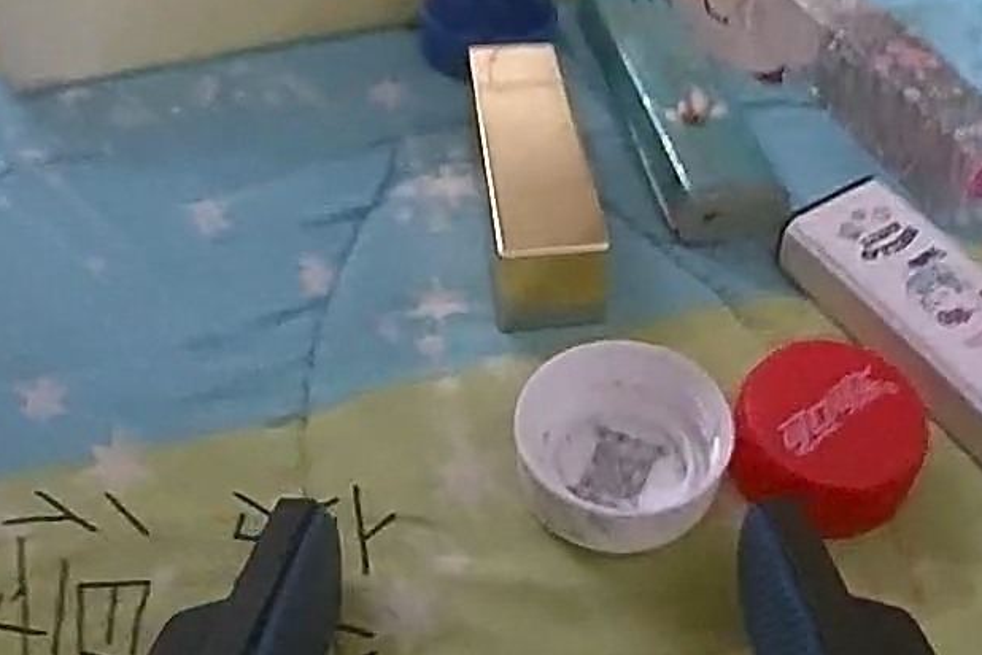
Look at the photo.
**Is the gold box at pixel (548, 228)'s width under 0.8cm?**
Nope

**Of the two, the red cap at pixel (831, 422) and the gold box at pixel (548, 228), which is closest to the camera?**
The red cap

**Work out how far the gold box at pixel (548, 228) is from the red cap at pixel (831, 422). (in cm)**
5.5cm

